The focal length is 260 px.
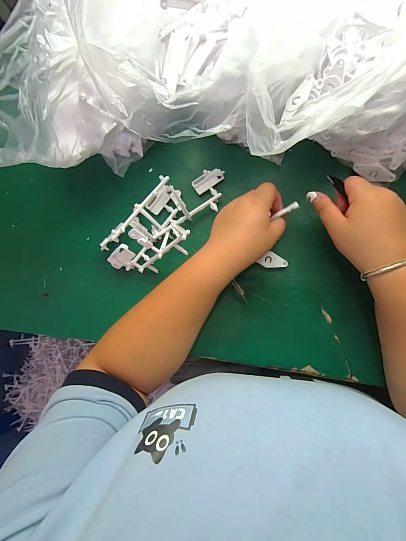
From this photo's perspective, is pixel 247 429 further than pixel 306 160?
No

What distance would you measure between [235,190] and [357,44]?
0.665 ft

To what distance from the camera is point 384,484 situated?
166 millimetres

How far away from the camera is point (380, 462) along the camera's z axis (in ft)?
0.57

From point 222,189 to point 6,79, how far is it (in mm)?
302

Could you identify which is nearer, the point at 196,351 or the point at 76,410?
the point at 76,410

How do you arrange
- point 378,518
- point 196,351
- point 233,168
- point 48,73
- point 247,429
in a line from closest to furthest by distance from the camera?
point 378,518 → point 247,429 → point 48,73 → point 196,351 → point 233,168

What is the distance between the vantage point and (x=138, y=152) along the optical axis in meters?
0.42

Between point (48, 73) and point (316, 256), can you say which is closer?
point (48, 73)

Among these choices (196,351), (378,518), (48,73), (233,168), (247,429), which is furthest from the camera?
(233,168)

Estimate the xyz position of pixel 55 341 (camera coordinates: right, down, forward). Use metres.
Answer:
(-0.460, 0.222, 0.812)

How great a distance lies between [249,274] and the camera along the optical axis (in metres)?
0.38

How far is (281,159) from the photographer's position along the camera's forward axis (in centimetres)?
39.4

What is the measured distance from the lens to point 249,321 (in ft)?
1.24

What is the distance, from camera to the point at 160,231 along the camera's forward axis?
393mm

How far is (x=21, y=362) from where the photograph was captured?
108.6 cm

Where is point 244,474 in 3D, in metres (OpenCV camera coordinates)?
(0.029, 0.141, 0.181)

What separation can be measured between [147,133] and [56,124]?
0.11 m

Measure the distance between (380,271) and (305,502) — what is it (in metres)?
0.23

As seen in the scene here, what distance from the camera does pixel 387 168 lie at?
0.35 metres

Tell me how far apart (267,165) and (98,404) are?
1.262 feet

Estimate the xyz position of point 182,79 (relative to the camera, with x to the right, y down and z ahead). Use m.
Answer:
(-0.022, -0.204, 0.277)

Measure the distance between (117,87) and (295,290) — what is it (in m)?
0.32
